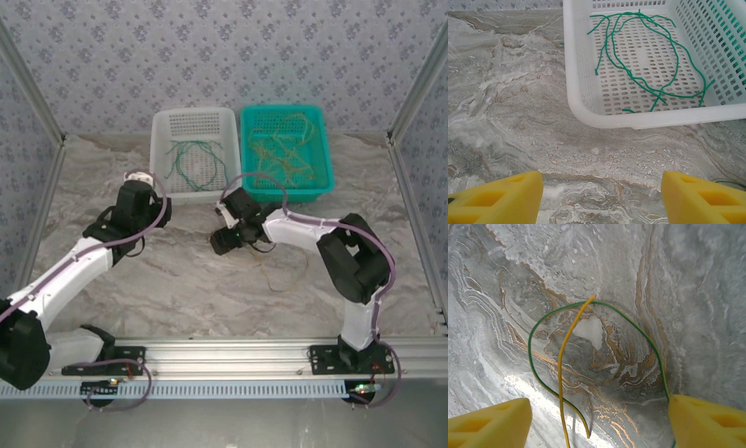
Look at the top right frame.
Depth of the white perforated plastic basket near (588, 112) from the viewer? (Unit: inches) 7.2 inches
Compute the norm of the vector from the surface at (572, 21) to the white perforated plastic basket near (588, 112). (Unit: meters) 0.141 meters
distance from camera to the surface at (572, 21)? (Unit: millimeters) 247 millimeters
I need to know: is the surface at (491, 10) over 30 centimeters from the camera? Yes
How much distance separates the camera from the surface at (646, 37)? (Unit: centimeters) 37.2 centimeters
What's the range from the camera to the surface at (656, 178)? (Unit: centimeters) 25.4 centimeters
